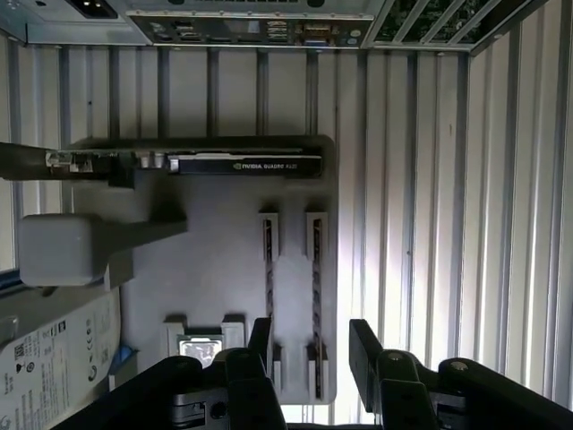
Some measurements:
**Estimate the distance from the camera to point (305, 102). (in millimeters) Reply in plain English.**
Point (305, 102) sits about 276 mm away.

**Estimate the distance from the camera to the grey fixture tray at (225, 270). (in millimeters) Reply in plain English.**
The grey fixture tray at (225, 270) sits about 277 mm away.

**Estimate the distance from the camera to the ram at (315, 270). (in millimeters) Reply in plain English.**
The ram at (315, 270) sits about 278 mm away.

